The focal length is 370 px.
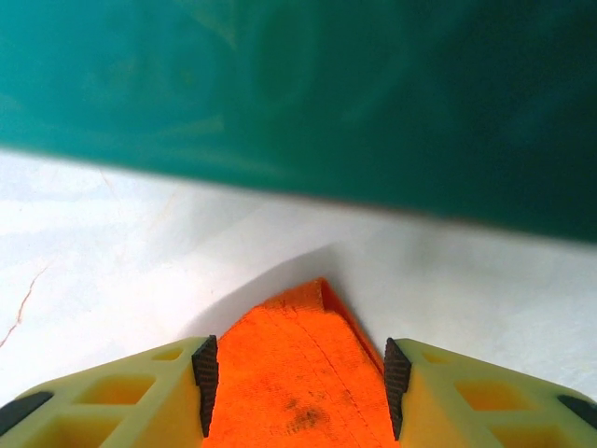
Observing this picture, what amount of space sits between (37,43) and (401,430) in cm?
19.5

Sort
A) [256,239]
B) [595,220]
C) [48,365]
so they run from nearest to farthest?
[595,220] < [256,239] < [48,365]

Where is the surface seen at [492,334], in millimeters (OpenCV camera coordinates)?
(58, 33, 108)

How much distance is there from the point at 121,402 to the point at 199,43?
0.380 feet

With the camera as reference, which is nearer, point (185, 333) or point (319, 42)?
point (319, 42)

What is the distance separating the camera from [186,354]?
3.13 inches

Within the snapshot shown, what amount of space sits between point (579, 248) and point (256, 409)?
0.114 metres

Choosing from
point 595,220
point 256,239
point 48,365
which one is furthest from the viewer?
point 48,365

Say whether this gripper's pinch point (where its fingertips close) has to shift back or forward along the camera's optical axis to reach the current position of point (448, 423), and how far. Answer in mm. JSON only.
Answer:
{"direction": "back", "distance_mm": 36}

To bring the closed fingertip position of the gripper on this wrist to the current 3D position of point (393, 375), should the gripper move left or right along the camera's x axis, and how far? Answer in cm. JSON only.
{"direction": "right", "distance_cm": 2.2}

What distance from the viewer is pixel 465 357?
0.255 feet

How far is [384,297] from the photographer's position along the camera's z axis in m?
0.117

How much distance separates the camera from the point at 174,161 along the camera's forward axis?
0.138 m

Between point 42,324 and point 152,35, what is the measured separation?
5.34 inches

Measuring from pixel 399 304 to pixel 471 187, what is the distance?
0.042 m

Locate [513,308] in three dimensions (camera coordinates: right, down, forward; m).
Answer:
(0.063, 0.024, 0.105)

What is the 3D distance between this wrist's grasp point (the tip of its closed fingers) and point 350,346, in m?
0.031

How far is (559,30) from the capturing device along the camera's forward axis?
0.316 feet

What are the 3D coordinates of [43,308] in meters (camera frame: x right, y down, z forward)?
(-0.116, 0.038, 0.166)

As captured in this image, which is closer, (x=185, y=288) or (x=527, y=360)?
(x=527, y=360)

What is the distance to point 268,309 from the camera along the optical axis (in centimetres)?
12.7

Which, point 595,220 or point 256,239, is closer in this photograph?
point 595,220

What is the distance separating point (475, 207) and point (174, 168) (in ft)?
0.344

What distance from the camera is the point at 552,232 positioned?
3.99 inches

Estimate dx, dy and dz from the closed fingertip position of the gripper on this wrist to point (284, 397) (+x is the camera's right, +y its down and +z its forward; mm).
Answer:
(-6, 27, 33)

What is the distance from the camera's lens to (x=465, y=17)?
10.3 cm

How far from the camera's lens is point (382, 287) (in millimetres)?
117
